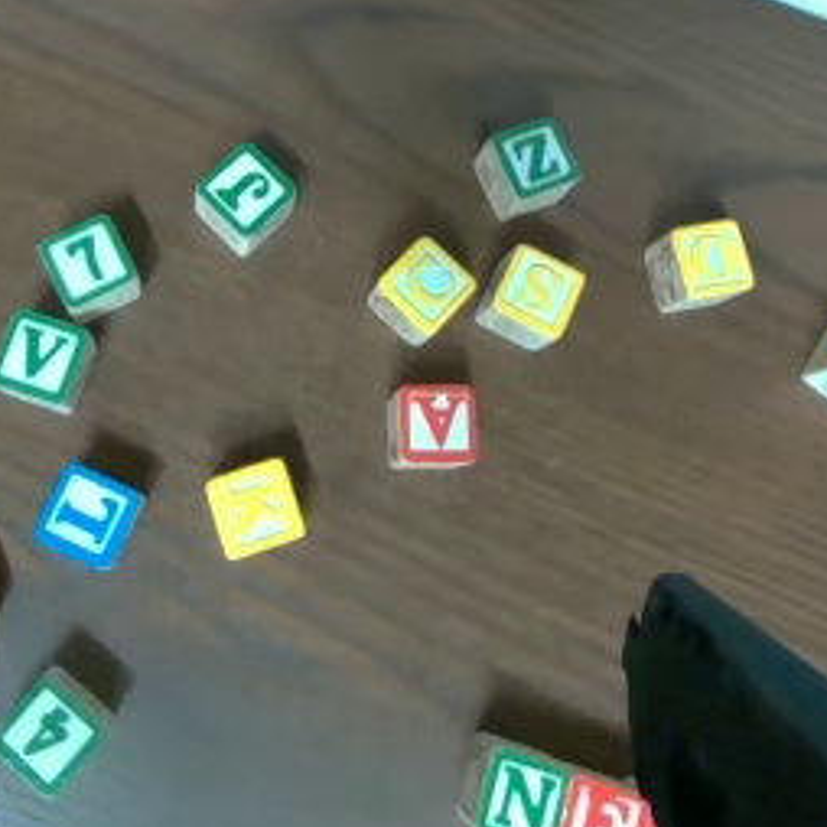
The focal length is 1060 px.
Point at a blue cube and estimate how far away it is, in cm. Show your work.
Pixel: (92, 506)
Edges: (49, 500), (129, 537)
Size in pixels = sqrt((129 - 49)^2 + (537 - 500)^2) = 88 px
Real size ≈ 3.2 cm
Distance = focal length * real size / size in pixels = 1060 * 3.2 / 88 = 38.5 cm
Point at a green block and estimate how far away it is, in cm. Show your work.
Pixel: (43, 356)
Edges: (0, 345), (83, 375)
Size in pixels = sqrt((83 - 0)^2 + (375 - 345)^2) = 88 px
Real size ≈ 3.3 cm
Distance = focal length * real size / size in pixels = 1060 * 3.3 / 88 = 39.8 cm
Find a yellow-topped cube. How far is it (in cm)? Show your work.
Pixel: (535, 291)
Edges: (510, 340), (551, 259)
Size in pixels = sqrt((551 - 510)^2 + (340 - 259)^2) = 91 px
Real size ≈ 3.6 cm
Distance = focal length * real size / size in pixels = 1060 * 3.6 / 91 = 41.9 cm
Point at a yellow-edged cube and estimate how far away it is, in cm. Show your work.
Pixel: (428, 281)
Edges: (389, 323), (454, 258)
Size in pixels = sqrt((454 - 389)^2 + (323 - 258)^2) = 92 px
Real size ≈ 3.6 cm
Distance = focal length * real size / size in pixels = 1060 * 3.6 / 92 = 41.5 cm
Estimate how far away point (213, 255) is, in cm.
44.4
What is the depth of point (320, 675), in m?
0.405
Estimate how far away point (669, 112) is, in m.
0.478
